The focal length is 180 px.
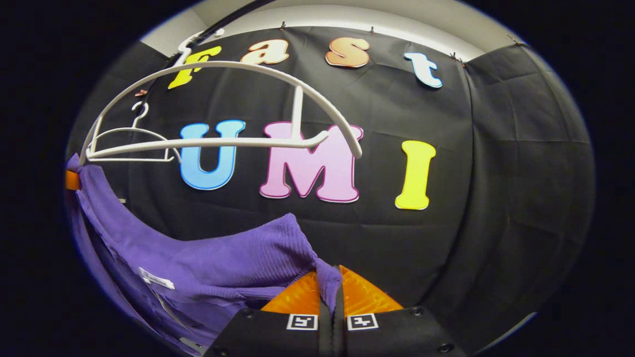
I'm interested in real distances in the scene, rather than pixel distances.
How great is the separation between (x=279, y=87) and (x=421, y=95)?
611mm

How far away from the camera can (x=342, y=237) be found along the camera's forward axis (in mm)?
615

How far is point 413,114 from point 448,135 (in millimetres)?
202

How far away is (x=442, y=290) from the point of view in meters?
0.57

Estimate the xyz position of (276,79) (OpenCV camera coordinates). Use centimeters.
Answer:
(-17.8, -46.7, 62.5)

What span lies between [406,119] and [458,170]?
0.35 m

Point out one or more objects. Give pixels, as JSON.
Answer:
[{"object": "garment", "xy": [217, 266]}, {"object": "bare hanger", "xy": [223, 115]}]

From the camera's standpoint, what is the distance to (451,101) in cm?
61.9

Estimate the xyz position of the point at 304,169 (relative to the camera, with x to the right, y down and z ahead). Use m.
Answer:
(-0.045, -0.036, 0.612)

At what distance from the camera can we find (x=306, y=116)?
0.62m

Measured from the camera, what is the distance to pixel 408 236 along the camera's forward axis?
0.61m

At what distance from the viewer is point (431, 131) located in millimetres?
617

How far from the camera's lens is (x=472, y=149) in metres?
0.62

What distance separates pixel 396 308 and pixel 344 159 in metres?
0.57

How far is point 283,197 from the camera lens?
2.017 ft
